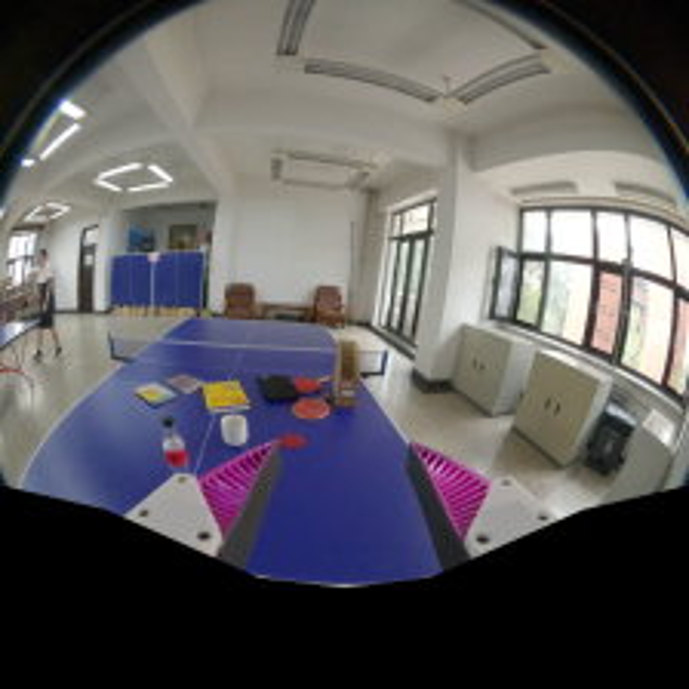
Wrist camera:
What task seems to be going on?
Handling items on a ping-pong table
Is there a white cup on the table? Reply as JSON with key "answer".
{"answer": "yes"}
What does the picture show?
A gripper with pink fingers is held over a blue ping-pong table with a bottle, a white cup, books, paddles and a cardboard holder on it, in a bright room with large windows.
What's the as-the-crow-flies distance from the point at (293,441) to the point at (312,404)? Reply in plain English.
Roughly 0.28 meters.
